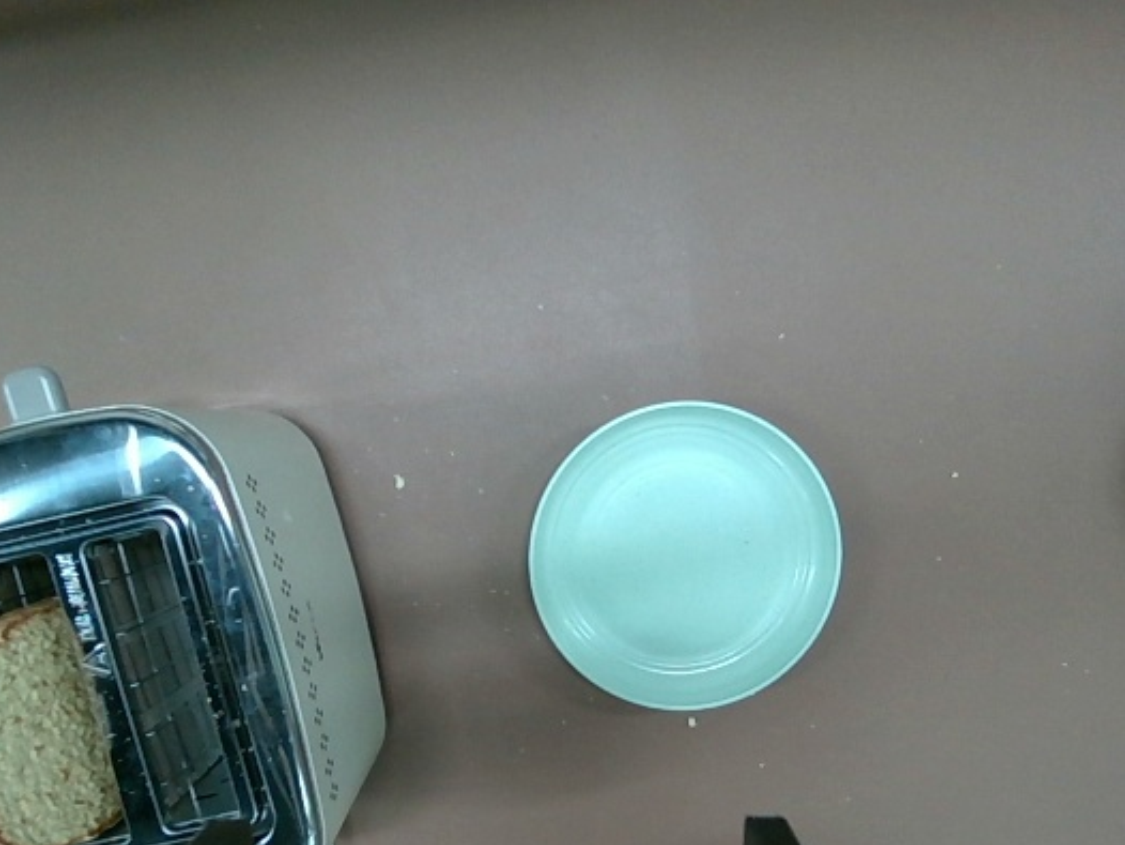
Q1. Looking from the slice at (7, 734) in the image, is the mint-green plate at (687, 538) up or down?
a) down
b) up
A1. b

Q2. Does sliding the slice at (7, 734) across to the mint-green plate at (687, 538) bring it closer to the camera or take it farther from the camera?
a) closer
b) farther
A2. b

Q3. relative to the toaster at (185, 531), is the mint-green plate at (687, 538) left or right in the picture?
a) left
b) right
A3. b

Q4. camera fixed. does the slice at (7, 734) move left or right to get centred horizontally?
a) right
b) left
A4. a

Q5. Compared with the mint-green plate at (687, 538), is the toaster at (185, 531) farther from the camera or closer to it?
a) farther
b) closer
A5. b

Q6. Is the mint-green plate at (687, 538) more than 33 cm wide from edge to edge?
a) Yes
b) No
A6. b

Q7. can you tell me if the slice at (7, 734) is down or up from the toaster at (185, 531) in the picture?
a) up
b) down
A7. b

